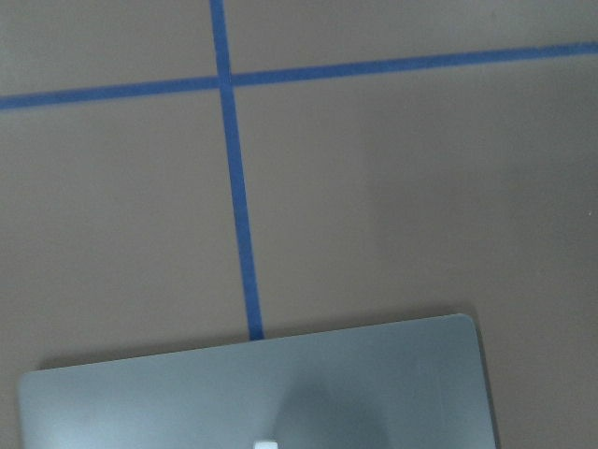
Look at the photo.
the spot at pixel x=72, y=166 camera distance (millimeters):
303
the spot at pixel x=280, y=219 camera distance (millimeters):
306
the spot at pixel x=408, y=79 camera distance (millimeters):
320
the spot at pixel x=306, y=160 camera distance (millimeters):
311
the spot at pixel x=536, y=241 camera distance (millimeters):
313
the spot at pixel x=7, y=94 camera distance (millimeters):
306
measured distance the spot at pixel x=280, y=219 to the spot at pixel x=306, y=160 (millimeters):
46
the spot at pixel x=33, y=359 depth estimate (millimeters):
290
